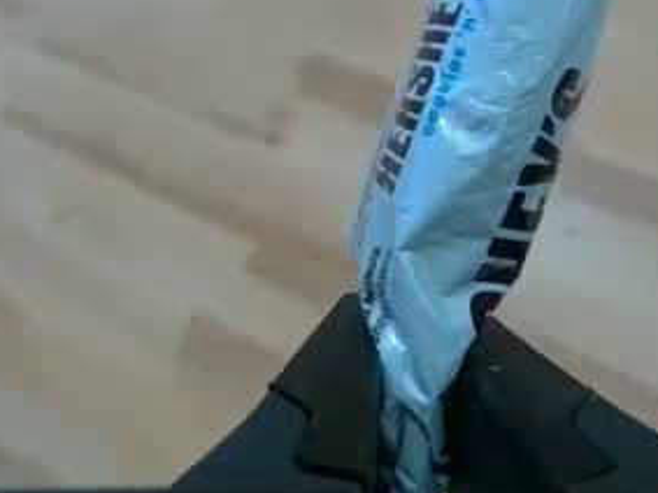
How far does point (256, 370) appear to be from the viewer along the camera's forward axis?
0.350m

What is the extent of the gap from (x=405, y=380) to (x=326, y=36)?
0.783ft

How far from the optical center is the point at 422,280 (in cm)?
8.5

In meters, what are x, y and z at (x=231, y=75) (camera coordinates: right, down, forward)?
(-0.042, -0.074, 0.325)

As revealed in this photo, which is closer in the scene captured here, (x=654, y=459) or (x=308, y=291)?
(x=654, y=459)

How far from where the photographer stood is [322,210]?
319mm

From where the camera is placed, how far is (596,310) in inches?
10.98

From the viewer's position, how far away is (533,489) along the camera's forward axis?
0.062m

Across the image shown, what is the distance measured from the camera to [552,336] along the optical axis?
0.289 metres

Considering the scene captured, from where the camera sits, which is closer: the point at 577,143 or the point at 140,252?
the point at 577,143

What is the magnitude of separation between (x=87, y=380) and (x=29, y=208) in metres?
0.093

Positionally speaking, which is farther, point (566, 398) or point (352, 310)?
point (352, 310)

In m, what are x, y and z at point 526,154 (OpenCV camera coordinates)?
(0.022, -0.010, 0.082)

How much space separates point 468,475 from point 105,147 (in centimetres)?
31.2

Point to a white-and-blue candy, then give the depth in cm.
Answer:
(484, 191), 8.2 cm

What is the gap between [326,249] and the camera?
32.2 centimetres

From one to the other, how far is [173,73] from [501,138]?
27.8cm

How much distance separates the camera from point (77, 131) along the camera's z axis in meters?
0.367
